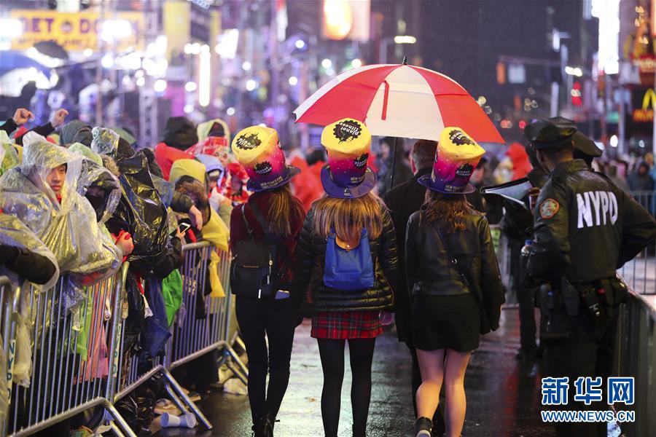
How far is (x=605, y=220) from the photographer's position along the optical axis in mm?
11586

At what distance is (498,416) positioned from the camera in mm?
15067

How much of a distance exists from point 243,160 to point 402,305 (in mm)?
1559

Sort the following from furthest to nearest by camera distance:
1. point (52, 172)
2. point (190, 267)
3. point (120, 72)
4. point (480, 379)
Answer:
1. point (120, 72)
2. point (480, 379)
3. point (190, 267)
4. point (52, 172)

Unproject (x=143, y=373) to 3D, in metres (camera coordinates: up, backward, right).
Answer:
(-1.16, -13.86, -1.38)

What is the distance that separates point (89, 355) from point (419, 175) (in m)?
2.92

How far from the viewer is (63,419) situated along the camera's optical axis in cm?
1122

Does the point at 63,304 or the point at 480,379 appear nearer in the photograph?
the point at 63,304

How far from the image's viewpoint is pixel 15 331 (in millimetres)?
9773

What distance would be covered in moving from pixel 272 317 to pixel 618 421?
2868mm

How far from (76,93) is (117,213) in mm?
59331

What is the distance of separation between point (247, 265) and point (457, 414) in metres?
1.74

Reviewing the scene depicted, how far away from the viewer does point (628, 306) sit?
1338 centimetres

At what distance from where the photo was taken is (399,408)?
15441 mm

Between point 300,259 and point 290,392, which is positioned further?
point 290,392

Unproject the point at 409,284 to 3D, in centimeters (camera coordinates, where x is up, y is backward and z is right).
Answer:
(-43, -1196, 52)

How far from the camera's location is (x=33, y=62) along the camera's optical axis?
183 ft

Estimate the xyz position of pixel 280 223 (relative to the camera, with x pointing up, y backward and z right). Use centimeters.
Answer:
(-4, -1227, -31)

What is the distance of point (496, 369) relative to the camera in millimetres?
18830

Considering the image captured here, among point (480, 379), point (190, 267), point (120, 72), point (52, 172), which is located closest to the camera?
point (52, 172)

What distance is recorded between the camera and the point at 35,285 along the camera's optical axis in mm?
10093

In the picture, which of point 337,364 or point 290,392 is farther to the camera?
point 290,392

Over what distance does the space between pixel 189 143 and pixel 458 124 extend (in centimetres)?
709
